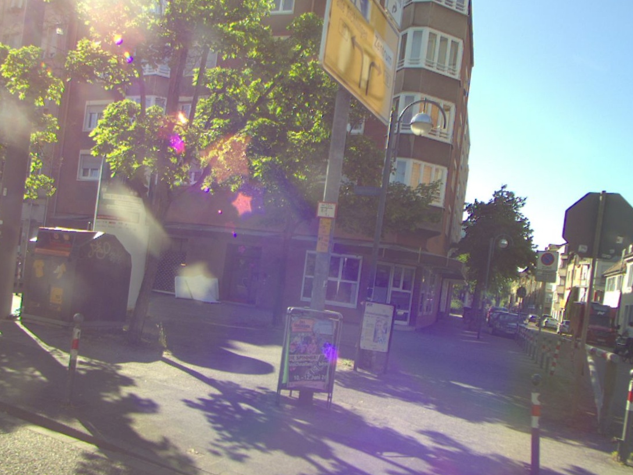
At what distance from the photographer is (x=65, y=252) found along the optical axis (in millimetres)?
10236

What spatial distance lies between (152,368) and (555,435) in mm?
5606

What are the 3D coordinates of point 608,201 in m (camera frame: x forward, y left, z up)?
(8.49, -4.02, 0.45)

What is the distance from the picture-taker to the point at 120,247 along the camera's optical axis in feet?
35.7

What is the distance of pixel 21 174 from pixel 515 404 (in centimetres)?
970

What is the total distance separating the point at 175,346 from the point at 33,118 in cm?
535

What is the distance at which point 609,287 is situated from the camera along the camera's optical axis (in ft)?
198

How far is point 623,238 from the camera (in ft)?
27.3

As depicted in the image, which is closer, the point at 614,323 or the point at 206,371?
the point at 206,371

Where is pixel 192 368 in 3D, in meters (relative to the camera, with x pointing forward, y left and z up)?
(8.53, 1.90, -1.92)

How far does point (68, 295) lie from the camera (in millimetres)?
9758

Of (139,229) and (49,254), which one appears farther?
(139,229)

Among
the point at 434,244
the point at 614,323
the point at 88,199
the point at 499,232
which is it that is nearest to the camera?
the point at 434,244

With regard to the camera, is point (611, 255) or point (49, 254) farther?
point (49, 254)

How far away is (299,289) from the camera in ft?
86.4

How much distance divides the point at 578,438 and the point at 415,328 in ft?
62.3

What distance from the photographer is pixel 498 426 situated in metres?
7.74

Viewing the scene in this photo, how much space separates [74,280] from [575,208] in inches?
319

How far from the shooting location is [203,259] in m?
27.8

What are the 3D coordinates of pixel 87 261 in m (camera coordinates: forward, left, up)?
(10.04, 4.14, -0.41)

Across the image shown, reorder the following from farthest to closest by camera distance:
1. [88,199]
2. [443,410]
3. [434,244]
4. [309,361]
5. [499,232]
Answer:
[499,232] → [88,199] → [434,244] → [443,410] → [309,361]

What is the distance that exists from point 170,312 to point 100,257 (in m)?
7.48

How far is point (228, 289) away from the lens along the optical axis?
2811 centimetres
